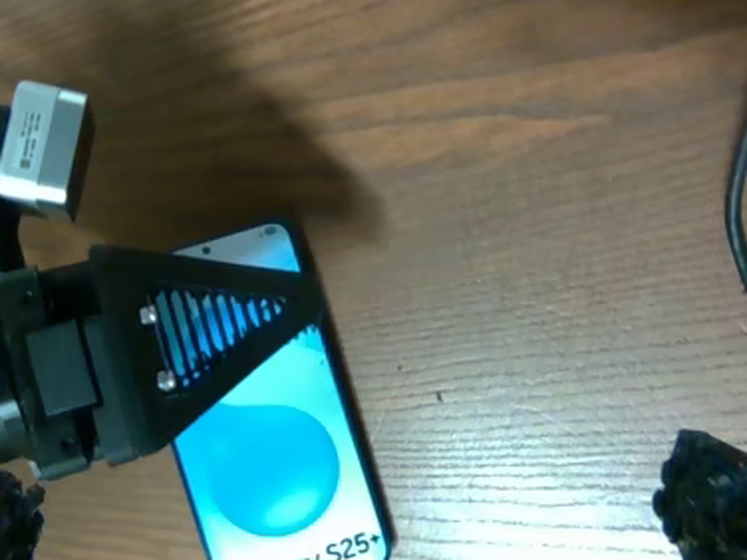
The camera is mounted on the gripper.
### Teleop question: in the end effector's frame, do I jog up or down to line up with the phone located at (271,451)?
down

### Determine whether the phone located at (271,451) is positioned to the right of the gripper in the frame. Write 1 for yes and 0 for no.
0

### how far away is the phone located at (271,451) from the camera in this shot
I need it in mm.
285

